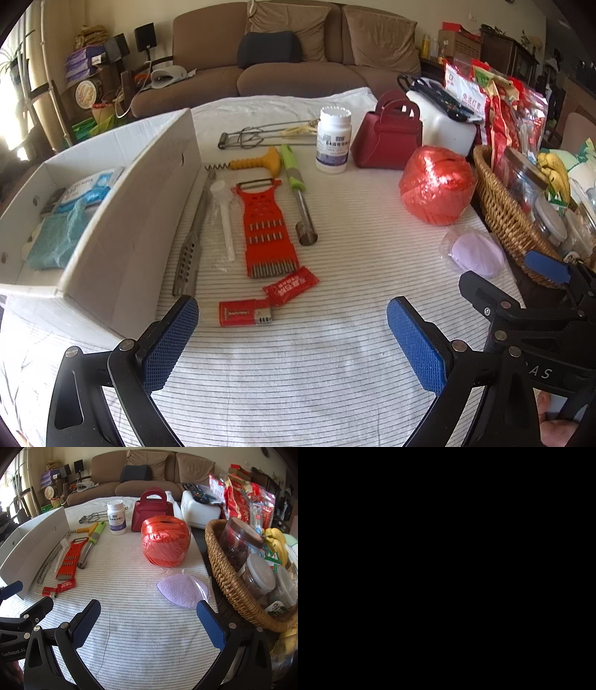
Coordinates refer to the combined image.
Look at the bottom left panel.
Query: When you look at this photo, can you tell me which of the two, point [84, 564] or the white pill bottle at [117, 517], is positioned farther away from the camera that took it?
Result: The white pill bottle at [117, 517]
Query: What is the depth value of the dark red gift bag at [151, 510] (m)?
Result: Approximately 0.268 meters
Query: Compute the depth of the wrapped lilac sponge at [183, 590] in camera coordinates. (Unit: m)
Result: Approximately 0.180 meters
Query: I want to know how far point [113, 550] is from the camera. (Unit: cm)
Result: Approximately 27.1 centimeters
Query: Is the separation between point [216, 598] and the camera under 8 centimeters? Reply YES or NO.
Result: NO
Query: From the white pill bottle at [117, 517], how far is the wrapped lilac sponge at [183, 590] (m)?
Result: Approximately 0.234 meters
